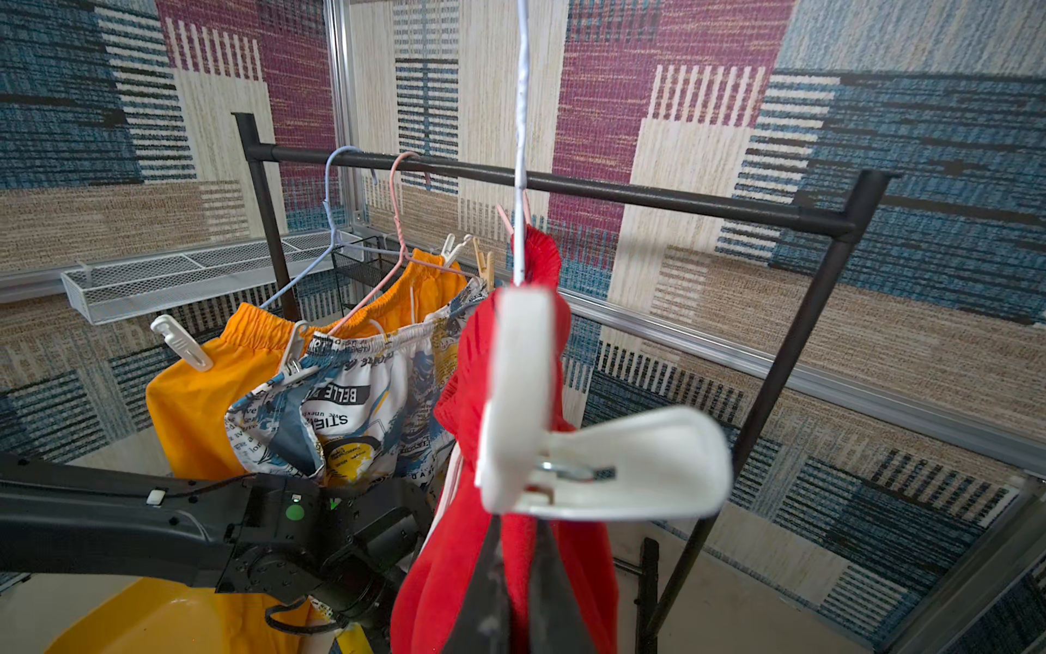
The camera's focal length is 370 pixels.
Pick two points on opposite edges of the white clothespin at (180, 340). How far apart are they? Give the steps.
Actual size ~ 6.8 cm
Edges: (156, 318), (210, 368)
Size in pixels = sqrt((210 - 156)**2 + (368 - 318)**2) = 74 px
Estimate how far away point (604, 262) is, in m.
0.63
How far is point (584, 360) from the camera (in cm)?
72.4
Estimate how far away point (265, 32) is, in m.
0.65
